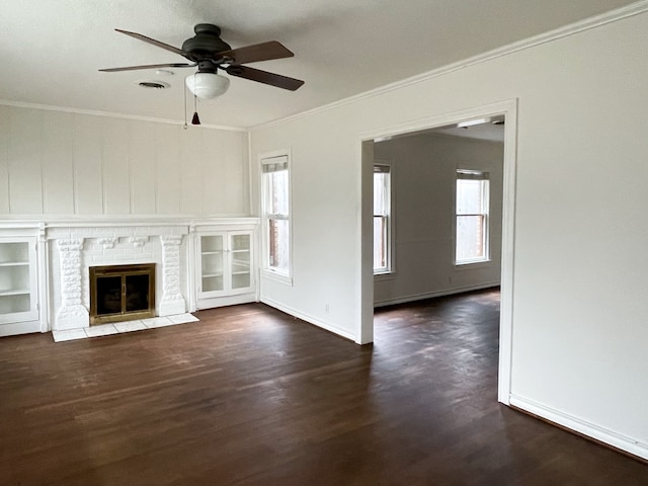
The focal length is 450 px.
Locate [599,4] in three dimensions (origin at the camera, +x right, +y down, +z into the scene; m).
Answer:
(1.55, -1.34, 2.54)

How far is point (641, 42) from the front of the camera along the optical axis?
8.41 feet

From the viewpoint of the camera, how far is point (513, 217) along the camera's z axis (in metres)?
3.24

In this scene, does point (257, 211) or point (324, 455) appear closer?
point (324, 455)

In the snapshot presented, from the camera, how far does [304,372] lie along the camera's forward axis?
4047 mm

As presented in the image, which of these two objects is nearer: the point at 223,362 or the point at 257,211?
the point at 223,362

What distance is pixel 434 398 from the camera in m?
3.50

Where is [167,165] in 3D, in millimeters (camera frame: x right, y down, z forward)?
(-2155, -1067, 6203)

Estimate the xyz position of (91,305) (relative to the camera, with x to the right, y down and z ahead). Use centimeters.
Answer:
(-285, 76, 552)

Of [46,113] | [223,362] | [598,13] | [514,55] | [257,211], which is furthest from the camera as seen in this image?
[257,211]

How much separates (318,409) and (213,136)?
455cm

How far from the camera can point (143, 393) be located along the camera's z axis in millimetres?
3609

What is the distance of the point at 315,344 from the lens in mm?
4797

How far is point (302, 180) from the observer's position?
5.63 m

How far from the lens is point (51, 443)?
2.83 meters

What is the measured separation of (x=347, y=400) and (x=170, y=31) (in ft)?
9.51

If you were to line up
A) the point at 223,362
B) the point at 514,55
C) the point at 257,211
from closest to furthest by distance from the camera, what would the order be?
the point at 514,55 → the point at 223,362 → the point at 257,211

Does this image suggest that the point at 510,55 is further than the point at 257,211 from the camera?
No

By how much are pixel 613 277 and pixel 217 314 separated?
15.6 ft

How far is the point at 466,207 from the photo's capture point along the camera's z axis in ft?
25.4

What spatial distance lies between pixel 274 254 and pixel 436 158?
9.75 ft

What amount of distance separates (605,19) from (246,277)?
5.34 m

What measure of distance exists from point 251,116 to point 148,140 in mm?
1437
